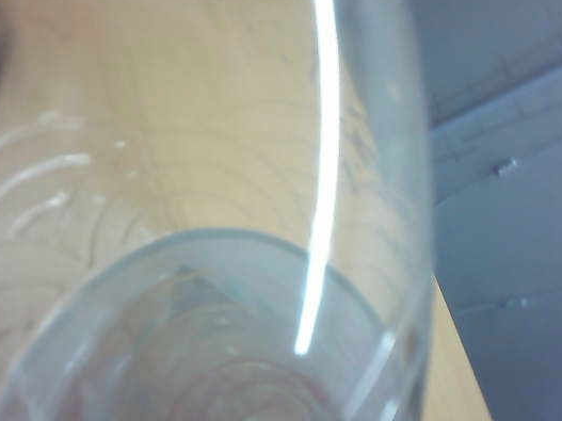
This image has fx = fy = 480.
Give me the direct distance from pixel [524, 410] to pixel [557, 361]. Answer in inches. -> Roughly 7.6 inches.
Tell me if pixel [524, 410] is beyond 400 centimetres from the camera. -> No.
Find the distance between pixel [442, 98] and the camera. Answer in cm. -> Roughly 160.6 centimetres.
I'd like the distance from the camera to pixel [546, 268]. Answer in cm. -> Roughly 147.5 centimetres.
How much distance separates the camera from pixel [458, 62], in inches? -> Roughly 61.7 inches.
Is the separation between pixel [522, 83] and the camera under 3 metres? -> Yes.
